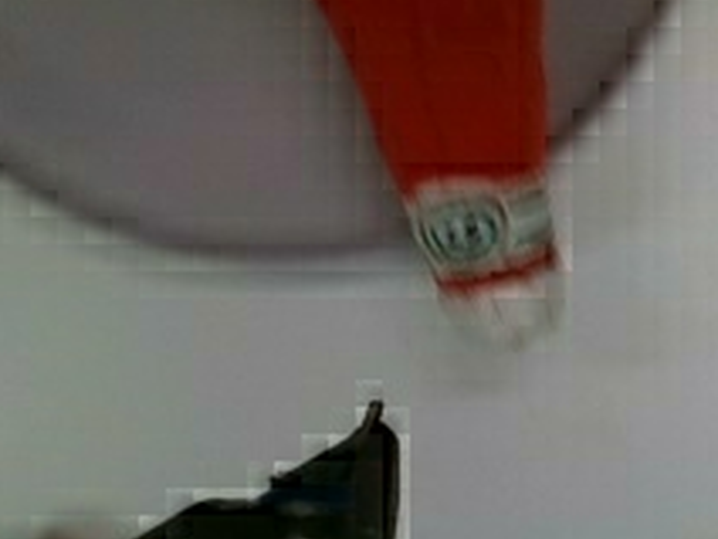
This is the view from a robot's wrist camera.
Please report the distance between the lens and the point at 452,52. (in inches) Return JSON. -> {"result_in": 10.5}
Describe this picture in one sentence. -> A blurry close view shows a red object with a pale, marked end reaching past the rim of a round grey shape, with a dark pointed gripper part at the bottom, all against a pale surface.
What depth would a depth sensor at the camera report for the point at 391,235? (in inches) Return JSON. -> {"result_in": 11.4}
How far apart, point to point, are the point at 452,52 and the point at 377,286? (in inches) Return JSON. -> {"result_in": 2.8}
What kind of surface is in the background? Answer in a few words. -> A plain, pale grey-white surface
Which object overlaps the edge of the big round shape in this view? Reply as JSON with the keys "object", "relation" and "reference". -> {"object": "red object with a whitish end", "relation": "overlapping the edge of", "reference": "large round grey shape"}
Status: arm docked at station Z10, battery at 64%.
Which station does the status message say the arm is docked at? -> The arm is docked at station Z10.
